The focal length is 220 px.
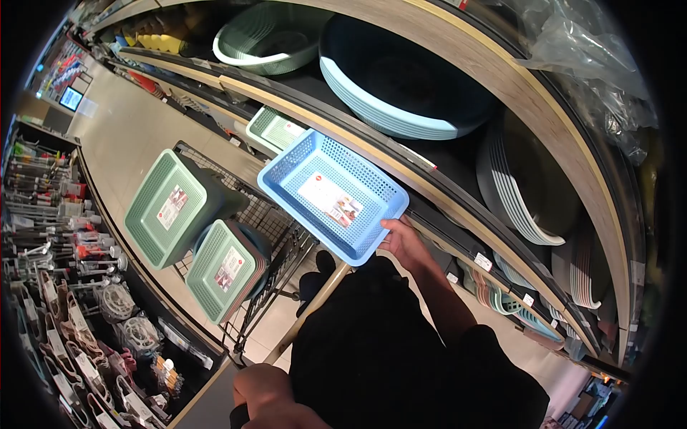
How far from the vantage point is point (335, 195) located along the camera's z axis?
0.503 m

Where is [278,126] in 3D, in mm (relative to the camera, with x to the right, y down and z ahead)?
(-196, -317, 707)

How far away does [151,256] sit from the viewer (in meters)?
0.498

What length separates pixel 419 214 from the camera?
68.3cm

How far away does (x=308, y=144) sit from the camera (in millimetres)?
488

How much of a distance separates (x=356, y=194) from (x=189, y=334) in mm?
1622

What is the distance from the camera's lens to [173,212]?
0.563 meters

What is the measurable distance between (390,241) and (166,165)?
2.224 ft

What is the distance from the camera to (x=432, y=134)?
0.264 metres

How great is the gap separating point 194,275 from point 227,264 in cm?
13.8

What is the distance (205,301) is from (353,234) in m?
0.507

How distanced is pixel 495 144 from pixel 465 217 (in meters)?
0.162

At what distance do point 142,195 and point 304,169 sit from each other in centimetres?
53.0

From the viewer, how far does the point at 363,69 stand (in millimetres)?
348

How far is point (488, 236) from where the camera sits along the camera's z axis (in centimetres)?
37.8

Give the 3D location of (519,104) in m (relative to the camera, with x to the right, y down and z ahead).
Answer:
(0.141, -0.085, 0.105)

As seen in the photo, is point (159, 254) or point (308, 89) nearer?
point (308, 89)

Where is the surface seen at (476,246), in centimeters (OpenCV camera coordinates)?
(51.0, 10.7, 66.3)

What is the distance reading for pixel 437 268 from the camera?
0.388m
